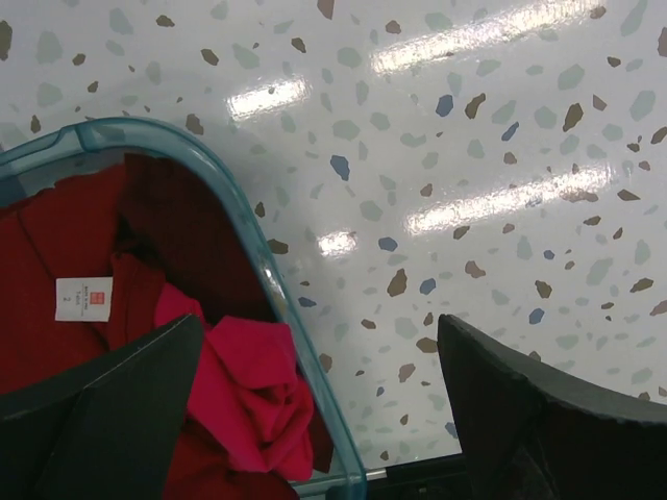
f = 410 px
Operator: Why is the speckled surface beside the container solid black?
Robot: The speckled surface is not black; it is white or pale grey with scattered brown, blue and greenish-grey flecks.
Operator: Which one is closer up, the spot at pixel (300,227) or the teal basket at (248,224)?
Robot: Pretty sure it's the teal basket at (248,224).
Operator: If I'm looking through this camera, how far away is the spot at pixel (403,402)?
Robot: Estimated at 0.384 m.
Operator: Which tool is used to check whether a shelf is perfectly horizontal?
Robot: A spirit level
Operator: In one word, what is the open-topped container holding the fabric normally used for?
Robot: Storage
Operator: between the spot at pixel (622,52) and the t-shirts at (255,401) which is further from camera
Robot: Probably the spot at pixel (622,52).
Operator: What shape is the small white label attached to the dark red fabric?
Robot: The label is roughly rectangular.
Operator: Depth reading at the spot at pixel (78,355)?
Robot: Estimated at 0.218 m.
